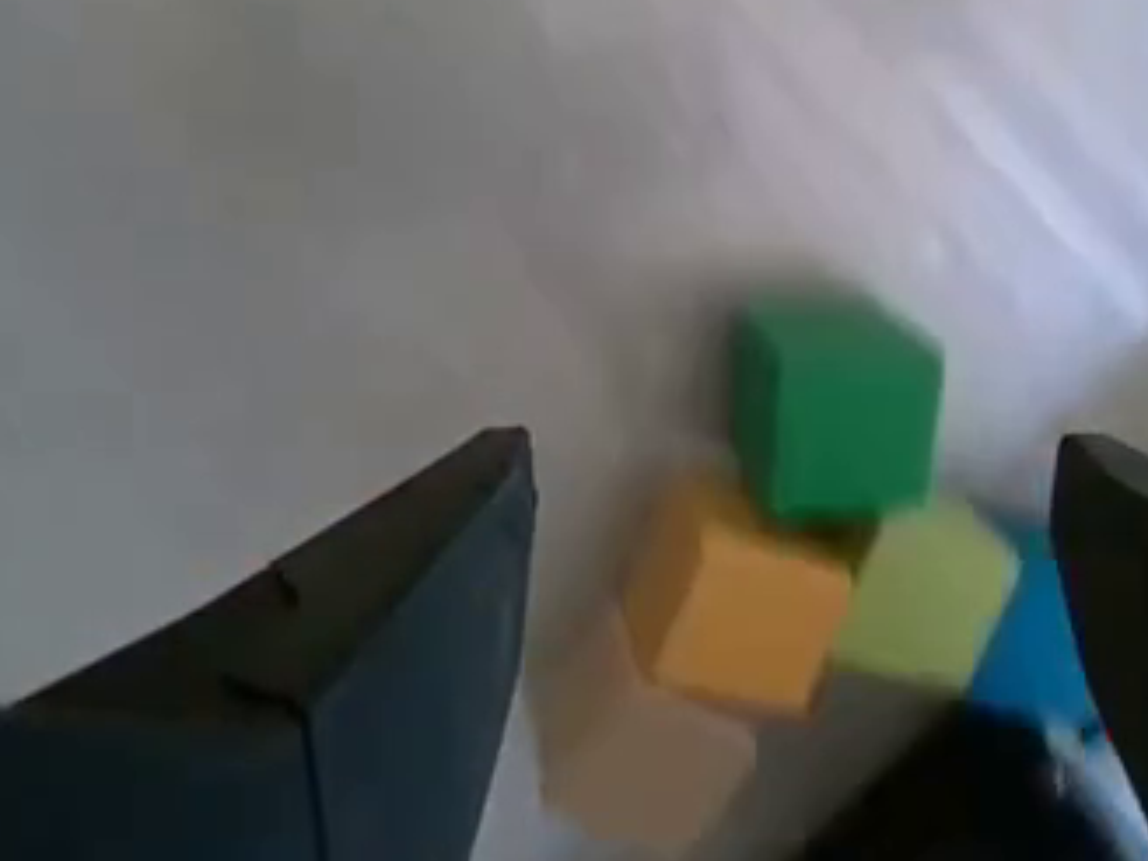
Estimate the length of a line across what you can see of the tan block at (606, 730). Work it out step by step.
True span ≈ 4.3 cm
Edges: (543, 677), (711, 819)
Span in the image = √((711 − 543)² + (819 − 677)²) = 220 px
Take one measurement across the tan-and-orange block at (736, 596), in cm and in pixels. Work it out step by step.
True span ≈ 3.3 cm
Edges: (697, 695), (765, 527)
Span in the image = √((765 − 697)² + (695 − 527)²) = 181 px
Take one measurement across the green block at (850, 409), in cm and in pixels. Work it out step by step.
True span ≈ 3.8 cm
Edges: (733, 409), (939, 409)
Span in the image = 939 − 733 = 206 px
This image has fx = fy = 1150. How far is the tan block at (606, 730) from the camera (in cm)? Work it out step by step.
Depth = focal length × true span ÷ span in the image = 1150 × 4.3 ÷ 220 = 22.5 cm
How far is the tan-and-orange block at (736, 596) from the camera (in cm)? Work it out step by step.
Depth = focal length × true span ÷ span in the image = 1150 × 3.3 ÷ 181 = 21.0 cm
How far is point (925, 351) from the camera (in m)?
0.198
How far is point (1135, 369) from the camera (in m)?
0.239
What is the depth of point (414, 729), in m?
0.074
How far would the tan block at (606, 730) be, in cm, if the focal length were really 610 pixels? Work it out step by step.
Depth = focal length × true span ÷ span in the image = 610 × 4.3 ÷ 220 = 11.9 cm
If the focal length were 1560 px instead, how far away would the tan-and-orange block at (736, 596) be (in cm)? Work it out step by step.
Depth = focal length × true span ÷ span in the image = 1560 × 3.3 ÷ 181 = 28.4 cm
